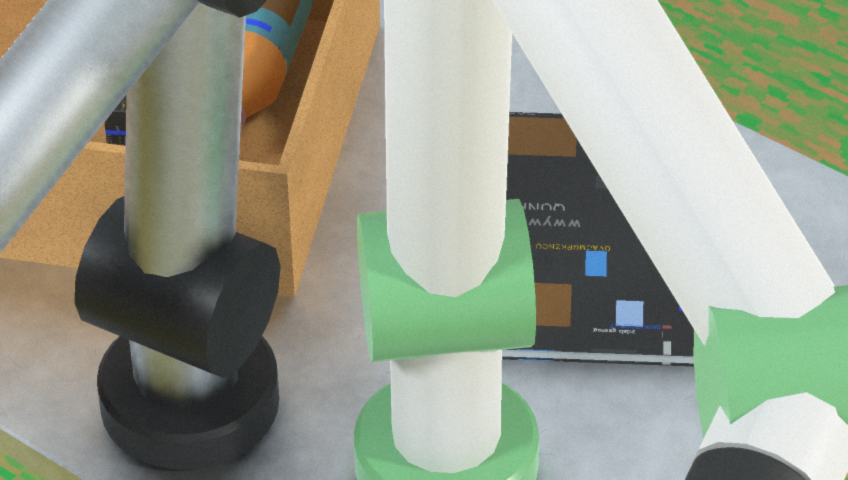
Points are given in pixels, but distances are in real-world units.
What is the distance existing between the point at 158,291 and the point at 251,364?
13.1 centimetres

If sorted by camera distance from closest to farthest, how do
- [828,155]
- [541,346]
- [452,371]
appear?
[452,371]
[541,346]
[828,155]

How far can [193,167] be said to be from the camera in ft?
5.897

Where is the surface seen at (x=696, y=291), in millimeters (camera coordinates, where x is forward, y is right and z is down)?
(1446, 136, 26)

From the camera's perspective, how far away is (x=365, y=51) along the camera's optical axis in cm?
220.6

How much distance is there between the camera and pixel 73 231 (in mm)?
2045

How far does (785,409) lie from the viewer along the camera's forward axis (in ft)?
4.626

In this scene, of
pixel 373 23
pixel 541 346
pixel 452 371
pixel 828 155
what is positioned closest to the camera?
pixel 452 371

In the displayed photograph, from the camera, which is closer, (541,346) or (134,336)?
(134,336)

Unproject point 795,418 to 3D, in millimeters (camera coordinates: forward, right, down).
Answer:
(1407, 181, 87)

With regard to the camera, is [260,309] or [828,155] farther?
[828,155]

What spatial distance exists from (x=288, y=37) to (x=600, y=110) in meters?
0.712

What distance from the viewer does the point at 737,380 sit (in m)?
1.412

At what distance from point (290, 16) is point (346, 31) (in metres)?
0.053

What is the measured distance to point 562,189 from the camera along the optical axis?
2108 millimetres

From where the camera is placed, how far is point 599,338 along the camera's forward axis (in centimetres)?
200.2

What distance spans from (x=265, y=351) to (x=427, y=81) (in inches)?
15.74

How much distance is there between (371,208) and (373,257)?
34.8 cm

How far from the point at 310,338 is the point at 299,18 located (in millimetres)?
271

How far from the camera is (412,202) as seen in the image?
1706mm

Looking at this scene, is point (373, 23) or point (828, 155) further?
point (828, 155)

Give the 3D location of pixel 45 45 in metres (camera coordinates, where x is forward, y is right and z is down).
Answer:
(1.682, -0.220, -0.113)

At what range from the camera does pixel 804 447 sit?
1401 millimetres
